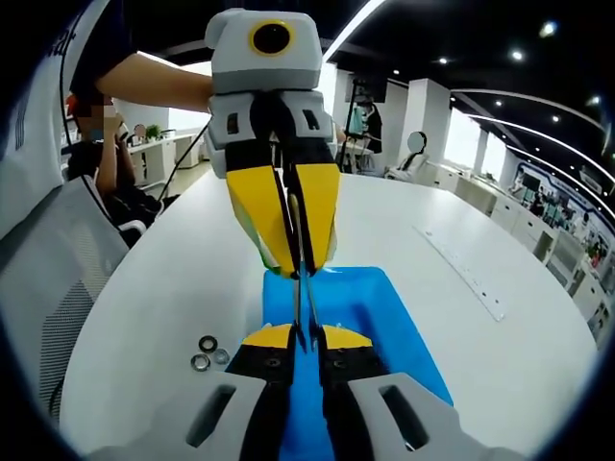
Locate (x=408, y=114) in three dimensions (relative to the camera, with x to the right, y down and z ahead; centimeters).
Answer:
(212.7, -258.1, 343.6)

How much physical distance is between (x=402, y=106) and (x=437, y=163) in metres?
1.601

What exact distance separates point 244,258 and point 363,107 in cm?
196.3

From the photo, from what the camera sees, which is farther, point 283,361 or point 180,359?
point 180,359

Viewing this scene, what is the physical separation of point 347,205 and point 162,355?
47.9 cm

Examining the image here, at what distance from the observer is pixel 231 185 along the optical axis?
8.1cm

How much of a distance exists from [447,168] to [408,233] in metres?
3.324

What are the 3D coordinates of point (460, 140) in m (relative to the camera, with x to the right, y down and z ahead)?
(3.661, -2.283, 3.523)

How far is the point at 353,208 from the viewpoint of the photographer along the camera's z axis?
48.6 cm

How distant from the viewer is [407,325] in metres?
0.148

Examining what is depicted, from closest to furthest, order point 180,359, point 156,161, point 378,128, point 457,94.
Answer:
point 180,359
point 378,128
point 156,161
point 457,94

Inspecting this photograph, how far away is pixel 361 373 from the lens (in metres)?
0.062

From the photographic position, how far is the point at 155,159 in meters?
2.419

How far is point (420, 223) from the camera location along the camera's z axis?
466 millimetres

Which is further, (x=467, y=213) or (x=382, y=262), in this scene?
(x=467, y=213)

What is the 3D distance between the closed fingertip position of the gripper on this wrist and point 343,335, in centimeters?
3.8

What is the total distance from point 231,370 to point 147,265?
266 millimetres

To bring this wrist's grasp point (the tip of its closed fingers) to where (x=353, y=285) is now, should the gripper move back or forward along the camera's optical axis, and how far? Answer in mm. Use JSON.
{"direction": "forward", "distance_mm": 87}

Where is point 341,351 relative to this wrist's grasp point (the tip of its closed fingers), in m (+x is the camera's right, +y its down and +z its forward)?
(0.010, -0.010, -0.046)

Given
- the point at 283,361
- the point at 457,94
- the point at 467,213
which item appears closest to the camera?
the point at 283,361

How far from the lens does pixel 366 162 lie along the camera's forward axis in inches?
90.67

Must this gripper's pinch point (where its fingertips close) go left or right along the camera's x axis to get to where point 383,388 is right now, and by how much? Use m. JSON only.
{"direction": "right", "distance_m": 0.021}

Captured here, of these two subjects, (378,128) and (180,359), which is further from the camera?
(378,128)

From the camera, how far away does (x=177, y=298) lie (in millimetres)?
194

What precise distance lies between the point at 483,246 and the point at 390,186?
433 mm

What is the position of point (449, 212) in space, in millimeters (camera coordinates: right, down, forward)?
(491, -77, 593)

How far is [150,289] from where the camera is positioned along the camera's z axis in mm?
192
